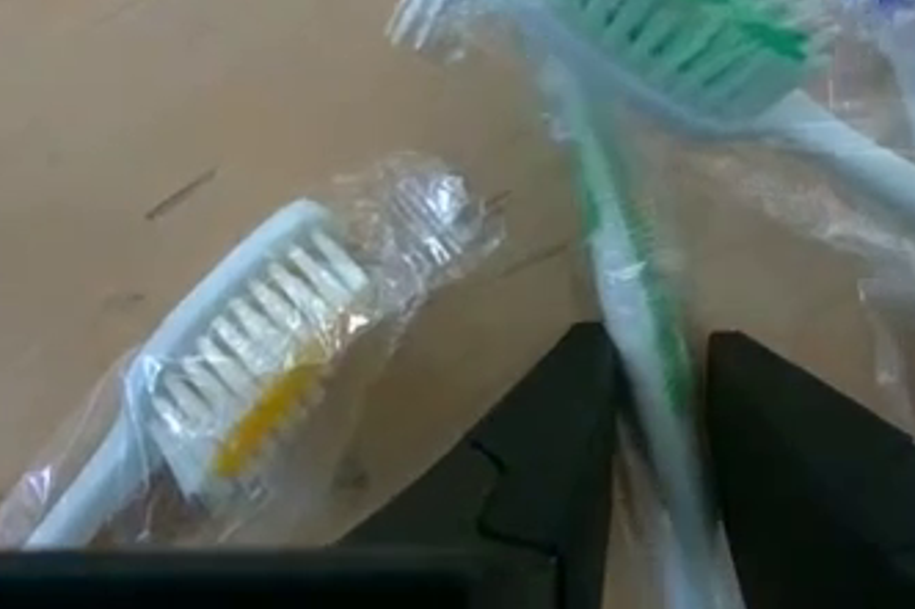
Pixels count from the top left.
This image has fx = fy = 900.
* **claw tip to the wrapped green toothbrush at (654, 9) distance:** 4.5 cm
